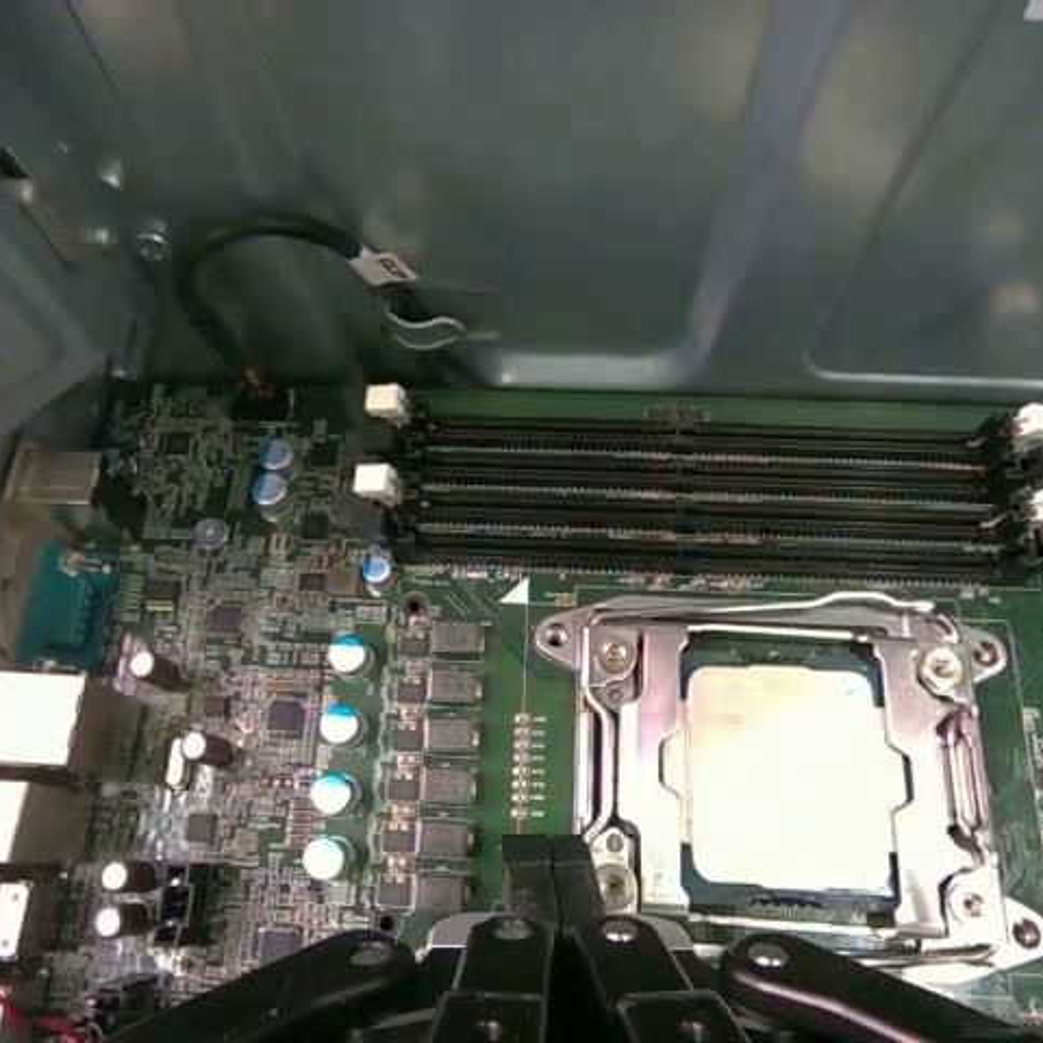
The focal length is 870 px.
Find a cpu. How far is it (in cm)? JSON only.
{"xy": [776, 776], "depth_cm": 17.3}
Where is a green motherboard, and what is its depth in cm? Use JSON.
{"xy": [459, 544], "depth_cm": 19.8}
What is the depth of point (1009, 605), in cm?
19.2
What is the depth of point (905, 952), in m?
0.16
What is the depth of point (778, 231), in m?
0.16
